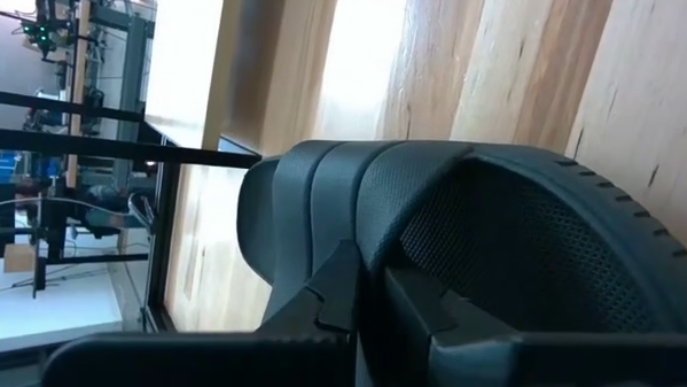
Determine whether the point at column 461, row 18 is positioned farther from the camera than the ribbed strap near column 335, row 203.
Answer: Yes
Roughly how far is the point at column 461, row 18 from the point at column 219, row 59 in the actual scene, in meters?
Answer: 0.167 meters
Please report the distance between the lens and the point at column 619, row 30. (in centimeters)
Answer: 11.6 centimeters
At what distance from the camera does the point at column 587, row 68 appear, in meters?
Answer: 0.123 meters
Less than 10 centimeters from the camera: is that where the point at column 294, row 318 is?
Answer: Yes
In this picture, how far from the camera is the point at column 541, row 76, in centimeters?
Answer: 13.4 centimeters
